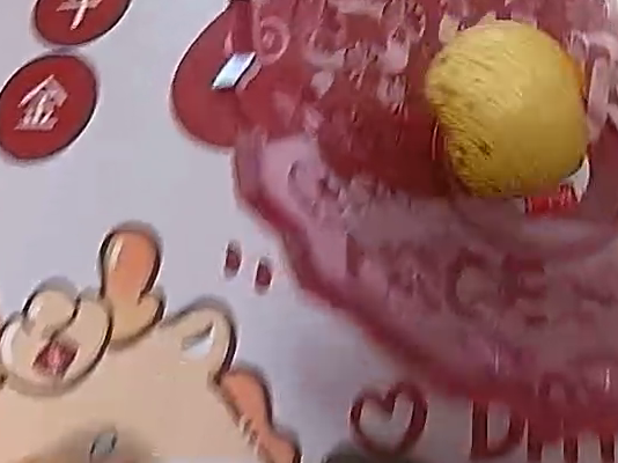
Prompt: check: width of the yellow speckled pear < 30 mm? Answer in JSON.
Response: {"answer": false}

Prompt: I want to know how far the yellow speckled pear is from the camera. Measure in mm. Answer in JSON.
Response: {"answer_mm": 254}

